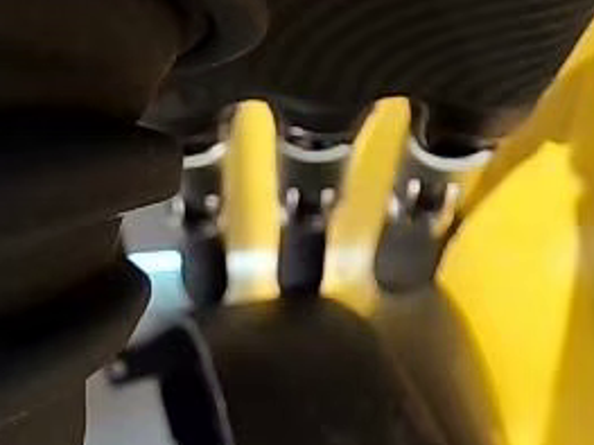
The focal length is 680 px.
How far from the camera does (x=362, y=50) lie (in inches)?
3.67

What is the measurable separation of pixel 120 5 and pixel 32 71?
0.033 ft

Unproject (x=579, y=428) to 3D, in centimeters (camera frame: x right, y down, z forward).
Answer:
(5.9, 4.3, 14.3)

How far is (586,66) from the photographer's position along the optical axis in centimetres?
14.6

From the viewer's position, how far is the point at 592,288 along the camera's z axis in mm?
141

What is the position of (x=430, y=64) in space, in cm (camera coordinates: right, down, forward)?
(1.7, -2.0, 9.9)

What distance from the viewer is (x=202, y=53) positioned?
0.253 ft

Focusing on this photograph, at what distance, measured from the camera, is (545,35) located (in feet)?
0.313

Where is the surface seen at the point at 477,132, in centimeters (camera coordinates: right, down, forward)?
(3.0, -1.4, 12.4)

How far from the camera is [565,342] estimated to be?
0.481 feet

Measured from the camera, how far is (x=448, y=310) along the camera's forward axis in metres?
0.168

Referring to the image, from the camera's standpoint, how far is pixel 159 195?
7.0 centimetres

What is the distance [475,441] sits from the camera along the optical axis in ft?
0.529
